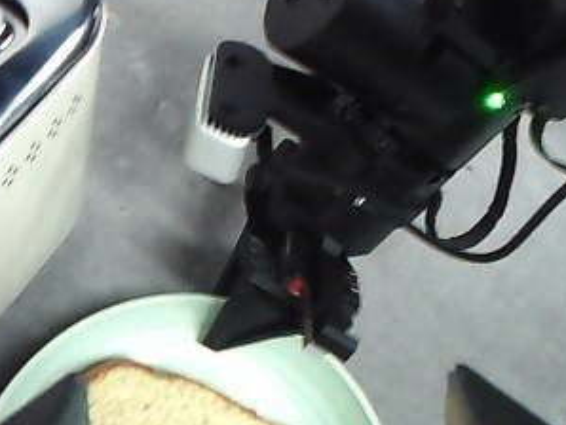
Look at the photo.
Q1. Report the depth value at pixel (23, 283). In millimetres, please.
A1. ~427 millimetres

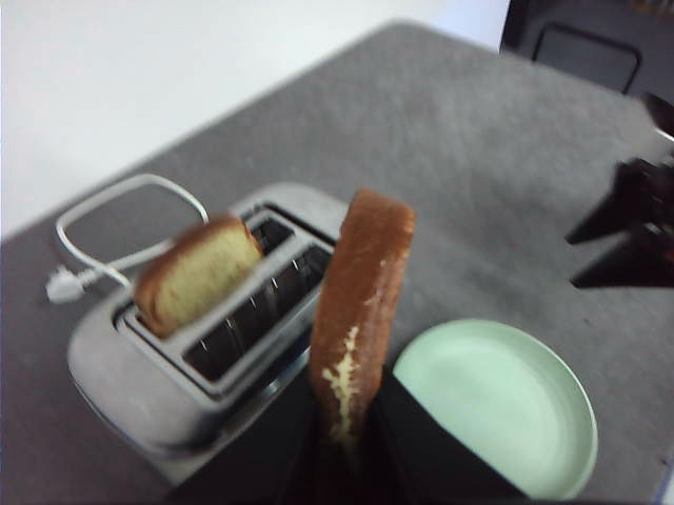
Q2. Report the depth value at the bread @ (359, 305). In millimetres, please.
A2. ~92 millimetres

